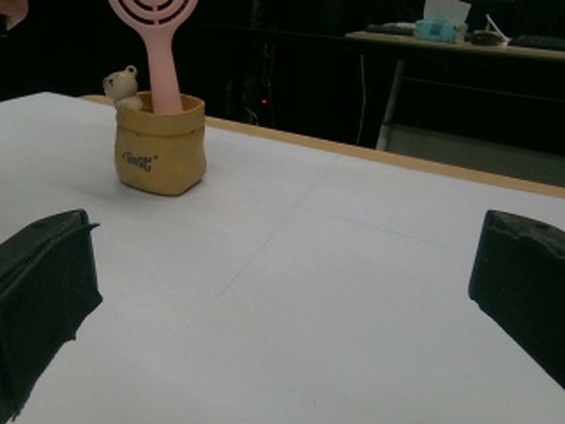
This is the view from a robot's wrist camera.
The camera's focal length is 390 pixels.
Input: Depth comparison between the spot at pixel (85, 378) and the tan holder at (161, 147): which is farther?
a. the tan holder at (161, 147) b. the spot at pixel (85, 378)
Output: a
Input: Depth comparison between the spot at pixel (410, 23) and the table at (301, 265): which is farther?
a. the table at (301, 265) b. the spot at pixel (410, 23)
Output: b
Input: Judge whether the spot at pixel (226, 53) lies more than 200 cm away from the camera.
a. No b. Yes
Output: a
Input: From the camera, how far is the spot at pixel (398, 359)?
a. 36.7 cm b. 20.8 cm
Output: b
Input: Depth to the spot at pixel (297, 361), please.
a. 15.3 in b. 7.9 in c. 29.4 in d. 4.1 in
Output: b
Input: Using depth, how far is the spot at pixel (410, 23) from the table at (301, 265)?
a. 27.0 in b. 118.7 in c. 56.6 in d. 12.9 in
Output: c
